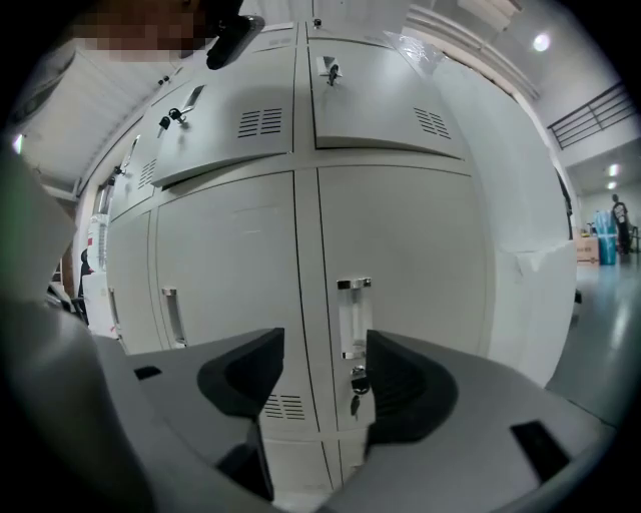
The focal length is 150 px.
The picture puts point column 439, row 182 at a depth of 18 cm.
The 3D distance between the key at column 356, row 381 and the locker door at column 421, row 250 comes to 19 cm.
Point column 439, row 182 and point column 394, row 302 sit about 19 cm from each other.
The key at column 356, row 381 sits 17 cm from the camera.
Along the camera's viewing axis, point column 424, row 194 is 18 cm out.
The depth at the locker door at column 421, row 250 is 18 cm.
The picture puts point column 273, row 175 at a depth of 18 cm.
